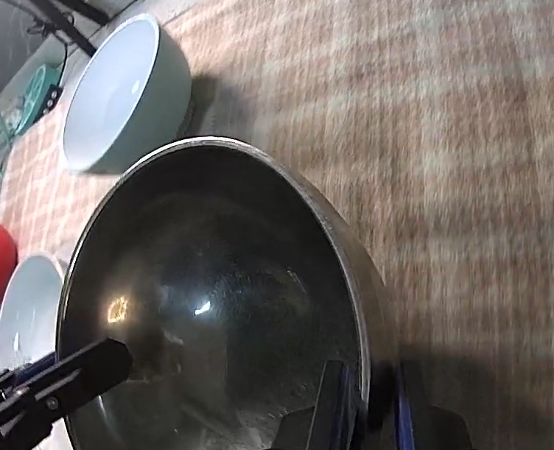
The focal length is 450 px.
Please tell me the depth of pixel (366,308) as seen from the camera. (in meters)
0.108 m
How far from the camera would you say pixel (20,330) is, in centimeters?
34.4 cm
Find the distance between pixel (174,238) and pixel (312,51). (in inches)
5.4 in
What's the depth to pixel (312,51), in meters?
0.249 m
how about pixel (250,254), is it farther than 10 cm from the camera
yes
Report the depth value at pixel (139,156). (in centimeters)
27.0 cm
